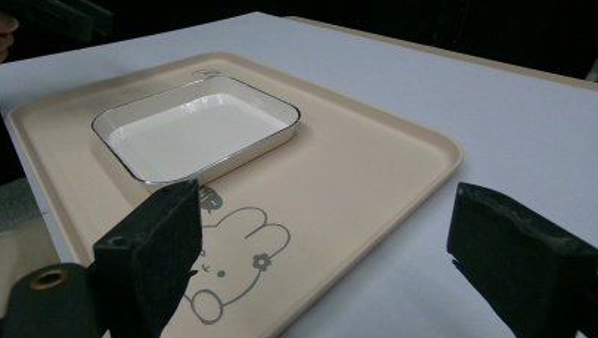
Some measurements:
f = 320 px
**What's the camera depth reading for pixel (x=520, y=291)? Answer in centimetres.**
~7.2cm

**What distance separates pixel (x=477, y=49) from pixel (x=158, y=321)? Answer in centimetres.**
~193.2cm

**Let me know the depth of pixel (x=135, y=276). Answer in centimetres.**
~6.3cm

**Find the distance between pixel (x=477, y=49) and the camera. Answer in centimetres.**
~163.6cm

